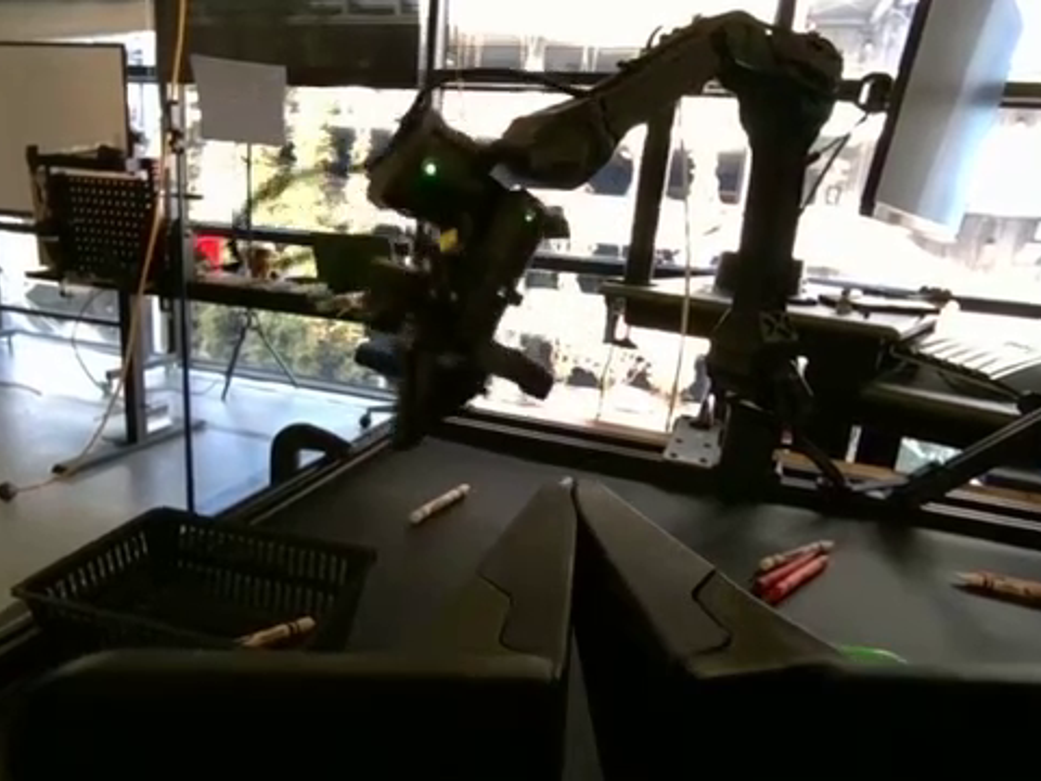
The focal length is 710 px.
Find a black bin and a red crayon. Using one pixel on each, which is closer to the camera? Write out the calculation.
Black bin: at (183, 582), depth ≈ 43.6 cm
Red crayon: at (810, 571), depth ≈ 53.7 cm
Compare the depths: 43.6 < 53.7
Answer: black bin
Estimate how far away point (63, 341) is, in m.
3.681
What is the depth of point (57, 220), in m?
2.292
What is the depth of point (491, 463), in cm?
72.5
